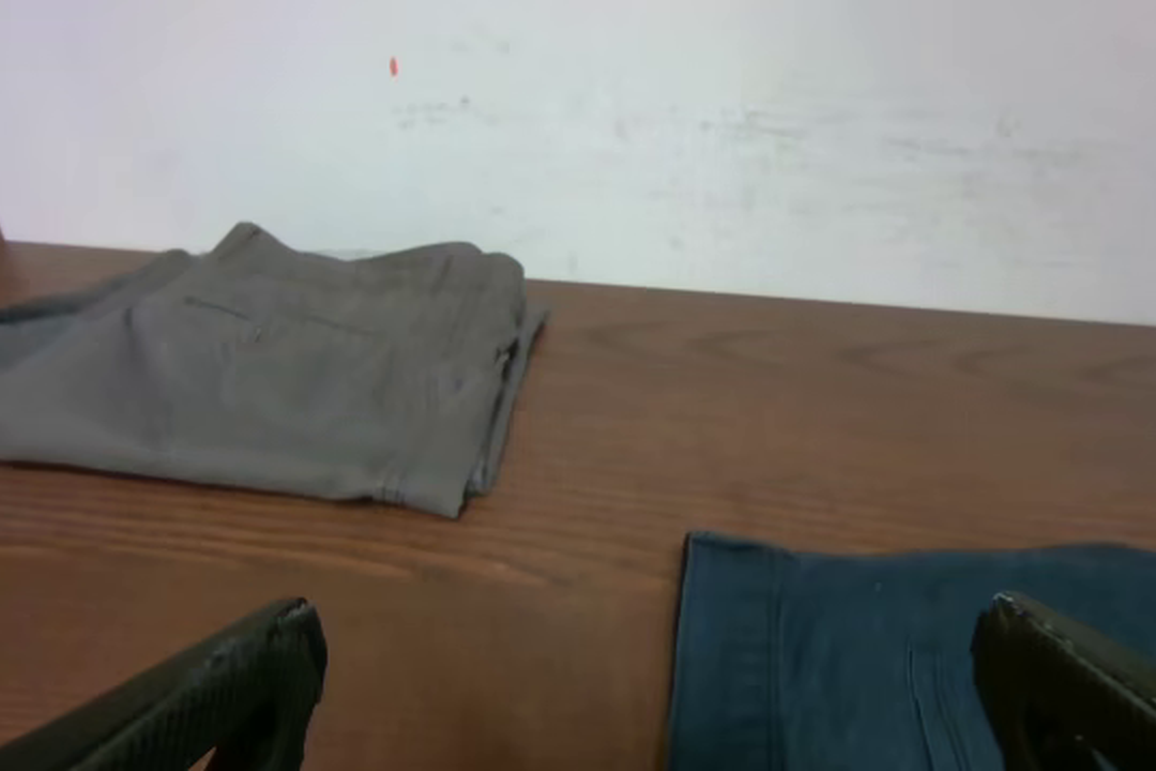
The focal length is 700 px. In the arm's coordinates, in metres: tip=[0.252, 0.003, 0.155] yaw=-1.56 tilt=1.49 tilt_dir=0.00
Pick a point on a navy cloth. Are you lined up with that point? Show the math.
Navy cloth: pixel (825, 684)
Where the gripper would land if lowered straight down: below the picture
Offset right in the picture ~ 0.088 m
Offset up in the picture ~ 0.116 m
Picture right, in the arm's axes = (cos(yaw), sin(yaw)) = (cos(-1.56), sin(-1.56)) = (0.011, -1.000)
Picture up, in the arm's axes = (-sin(yaw), cos(yaw)) = (1.000, 0.011)
Move = offset right * picture right + offset up * picture up = 0.088 * (0.011, -1.000) + 0.116 * (1.000, 0.011) = (0.117, -0.087) m
Target = tip + move = (0.252, 0.003) + (0.117, -0.087) = (0.369, -0.084) m
Length of the move = sqrt(0.117**2 + (-0.087)**2) = 0.146 m
Lined up (within 0.02 m)? 0.146 >= 0.02, so no
